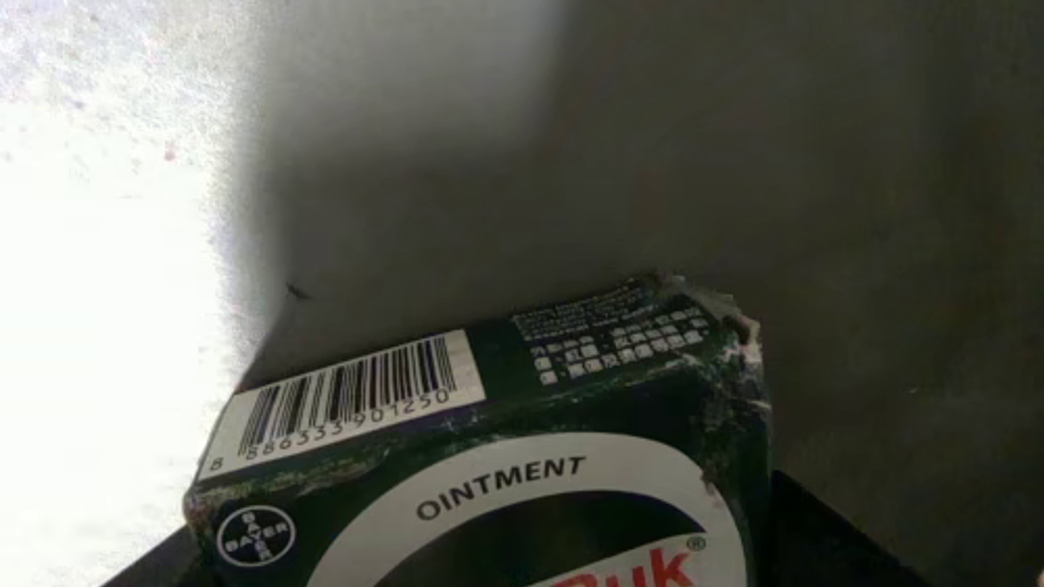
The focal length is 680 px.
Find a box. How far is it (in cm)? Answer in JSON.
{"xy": [487, 489], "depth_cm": 7.2}
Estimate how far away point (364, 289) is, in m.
0.09
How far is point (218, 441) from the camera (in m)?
0.08
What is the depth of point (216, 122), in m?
0.07
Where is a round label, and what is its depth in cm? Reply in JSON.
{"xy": [255, 535], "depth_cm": 7.0}
